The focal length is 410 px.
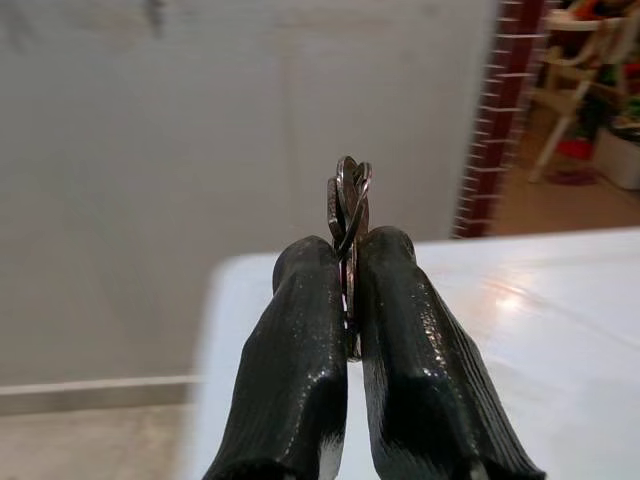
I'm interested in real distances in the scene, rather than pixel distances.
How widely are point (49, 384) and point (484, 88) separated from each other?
1.057m

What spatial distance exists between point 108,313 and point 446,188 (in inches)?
28.20

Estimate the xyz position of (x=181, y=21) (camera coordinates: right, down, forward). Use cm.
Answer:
(-19.2, -29.6, 56.4)

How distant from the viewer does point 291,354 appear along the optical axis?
2.36 inches

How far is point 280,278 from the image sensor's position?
0.275 feet

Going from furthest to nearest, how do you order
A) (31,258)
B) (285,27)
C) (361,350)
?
(31,258) → (285,27) → (361,350)

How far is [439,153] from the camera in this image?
0.721 meters

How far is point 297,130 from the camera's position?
2.178ft

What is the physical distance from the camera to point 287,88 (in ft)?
2.048

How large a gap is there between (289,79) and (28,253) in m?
0.604

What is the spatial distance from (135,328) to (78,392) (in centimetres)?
23.5

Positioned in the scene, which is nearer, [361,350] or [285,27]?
[361,350]

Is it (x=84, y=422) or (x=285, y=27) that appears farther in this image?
(x=84, y=422)

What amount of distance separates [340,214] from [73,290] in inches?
34.63

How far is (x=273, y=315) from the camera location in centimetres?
6.8

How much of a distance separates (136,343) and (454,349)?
929 mm

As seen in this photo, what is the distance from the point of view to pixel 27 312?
82.1cm

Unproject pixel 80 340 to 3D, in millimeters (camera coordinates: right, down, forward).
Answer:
(-502, 222, 854)

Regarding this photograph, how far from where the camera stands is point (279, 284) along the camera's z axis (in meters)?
0.082

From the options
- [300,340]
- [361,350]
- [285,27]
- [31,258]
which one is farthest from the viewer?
[31,258]

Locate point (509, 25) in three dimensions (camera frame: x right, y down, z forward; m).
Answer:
(0.260, -0.288, 0.560)

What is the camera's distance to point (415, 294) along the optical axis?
0.070 m

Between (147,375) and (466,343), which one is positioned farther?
(147,375)
